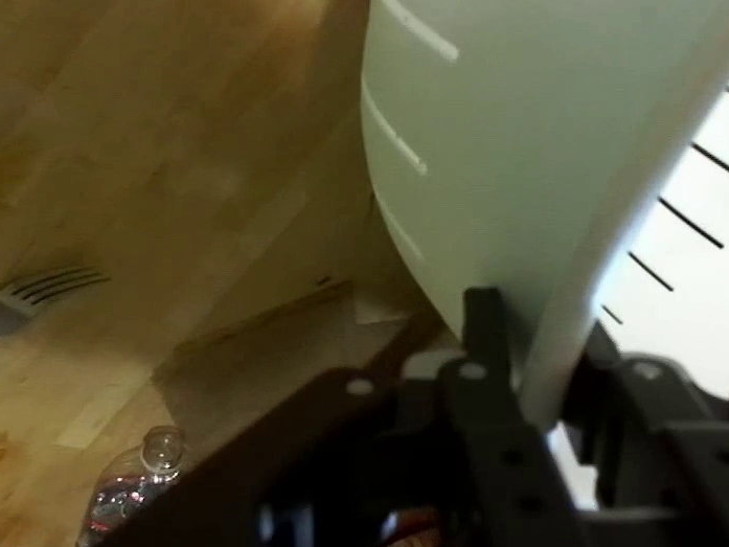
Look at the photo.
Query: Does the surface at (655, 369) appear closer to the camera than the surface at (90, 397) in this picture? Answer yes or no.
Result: yes
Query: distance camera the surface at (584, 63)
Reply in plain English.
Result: Looks like 12.8cm.
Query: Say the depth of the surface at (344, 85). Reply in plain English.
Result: Approximately 42.5cm.
